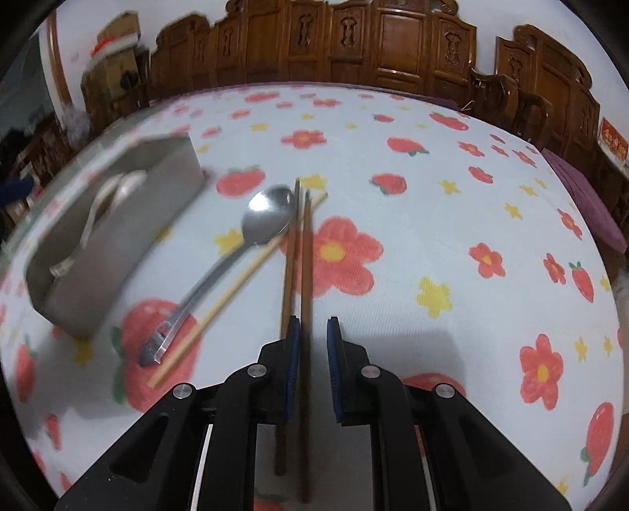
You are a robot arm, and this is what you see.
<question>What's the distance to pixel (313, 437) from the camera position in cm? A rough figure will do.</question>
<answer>10 centimetres</answer>
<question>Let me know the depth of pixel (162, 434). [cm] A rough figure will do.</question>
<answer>5 centimetres</answer>
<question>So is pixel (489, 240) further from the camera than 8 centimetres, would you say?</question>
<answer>Yes</answer>
